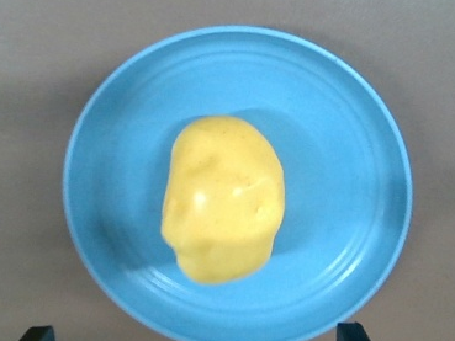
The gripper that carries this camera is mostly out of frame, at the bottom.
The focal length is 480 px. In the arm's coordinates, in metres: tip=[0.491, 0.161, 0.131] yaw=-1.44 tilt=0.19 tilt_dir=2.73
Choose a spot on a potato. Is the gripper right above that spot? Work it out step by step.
Potato: at (223, 197)
Going straight down, the gripper lands at: (221, 237)
Error right in the image ≈ 0.002 m
Error up in the image ≈ 0.020 m
Image right, in the arm's axes = (cos(yaw), sin(yaw)) = (cos(-1.44), sin(-1.44)) = (0.130, -0.991)
Image up, in the arm's axes = (-sin(yaw), cos(yaw)) = (0.991, 0.130)
Move = error right × image right + error up × image up = 0.002 × (0.130, -0.991) + 0.020 × (0.991, 0.130) = (0.020, 0.001) m
Goal = tip + move = (0.491, 0.161) + (0.020, 0.001) = (0.511, 0.162) m
Length of the move = √(0.020² + 0.001²) = 0.02002 m
Lined up (within 0.02 m)? 0.02002 ≥ 0.02, so no
